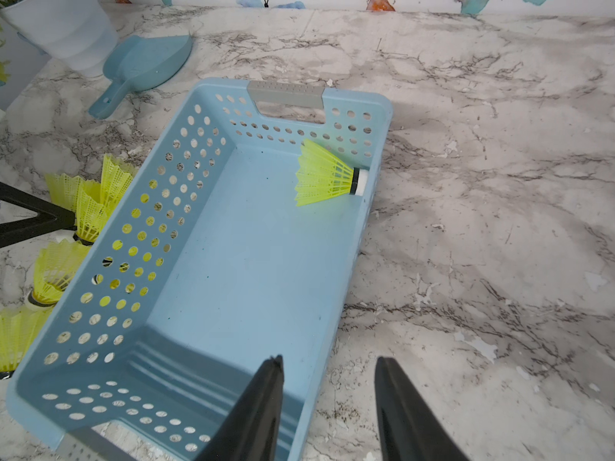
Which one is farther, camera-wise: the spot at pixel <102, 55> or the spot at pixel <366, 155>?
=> The spot at pixel <102, 55> is the more distant one.
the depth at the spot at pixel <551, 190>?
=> Estimated at 23.3 centimeters.
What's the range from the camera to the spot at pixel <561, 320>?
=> The depth is 19.6 centimeters.
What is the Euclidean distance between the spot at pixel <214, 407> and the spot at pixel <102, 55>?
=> About 54.4 centimeters apart.
